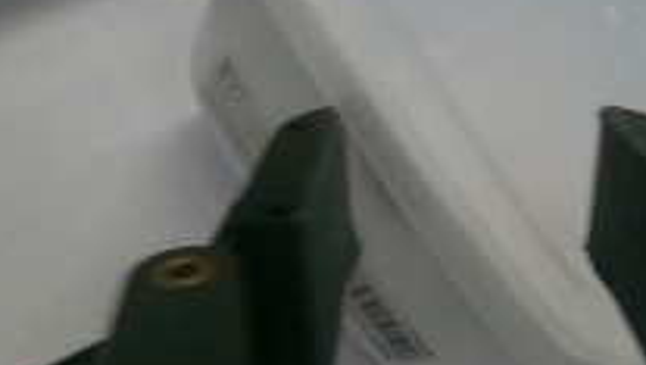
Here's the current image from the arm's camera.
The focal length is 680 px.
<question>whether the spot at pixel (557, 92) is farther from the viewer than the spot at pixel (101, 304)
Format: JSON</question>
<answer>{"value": false}</answer>
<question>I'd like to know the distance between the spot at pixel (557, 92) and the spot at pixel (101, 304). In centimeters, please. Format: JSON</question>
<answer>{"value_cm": 10.1}</answer>
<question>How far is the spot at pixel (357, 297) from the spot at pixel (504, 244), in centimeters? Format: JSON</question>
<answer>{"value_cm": 3.7}</answer>
